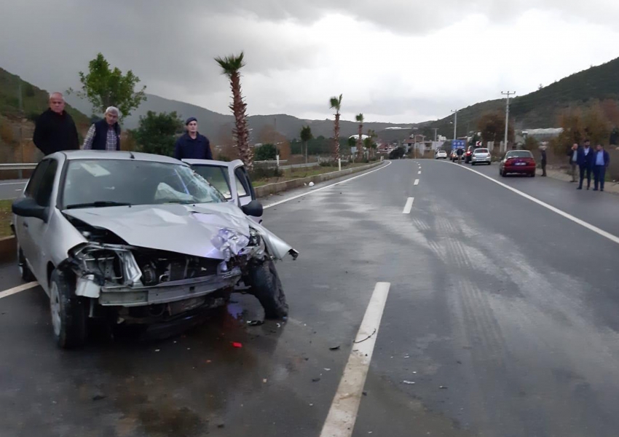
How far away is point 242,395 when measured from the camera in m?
3.82

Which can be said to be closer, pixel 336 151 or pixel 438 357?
pixel 438 357

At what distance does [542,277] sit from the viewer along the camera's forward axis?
7.02m

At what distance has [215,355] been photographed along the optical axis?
450cm

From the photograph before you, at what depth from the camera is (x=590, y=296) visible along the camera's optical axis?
20.3 feet

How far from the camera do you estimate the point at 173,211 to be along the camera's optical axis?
5.14 meters

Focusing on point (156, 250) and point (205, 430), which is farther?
point (156, 250)

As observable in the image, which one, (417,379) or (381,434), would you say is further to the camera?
(417,379)

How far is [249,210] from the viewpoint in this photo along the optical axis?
6461 mm

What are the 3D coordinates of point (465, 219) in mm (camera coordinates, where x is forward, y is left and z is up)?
(12398, -3392, -24)

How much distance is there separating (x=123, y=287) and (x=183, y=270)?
0.46 metres

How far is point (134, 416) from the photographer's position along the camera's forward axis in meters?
3.52

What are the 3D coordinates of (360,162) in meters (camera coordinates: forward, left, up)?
(64.62, -5.81, 6.39)

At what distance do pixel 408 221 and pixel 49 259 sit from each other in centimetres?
850

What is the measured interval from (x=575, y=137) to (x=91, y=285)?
34.4 metres

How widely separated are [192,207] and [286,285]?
5.69ft

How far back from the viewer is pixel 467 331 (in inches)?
200

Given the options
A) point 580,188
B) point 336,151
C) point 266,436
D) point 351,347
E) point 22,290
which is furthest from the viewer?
point 336,151

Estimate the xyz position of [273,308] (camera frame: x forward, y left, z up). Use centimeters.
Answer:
(536, 34, -84)

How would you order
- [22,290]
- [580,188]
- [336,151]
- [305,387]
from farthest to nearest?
[336,151] > [580,188] > [22,290] > [305,387]

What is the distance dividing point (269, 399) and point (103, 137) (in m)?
6.40

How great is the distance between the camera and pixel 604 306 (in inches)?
227

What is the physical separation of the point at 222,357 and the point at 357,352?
1067 millimetres
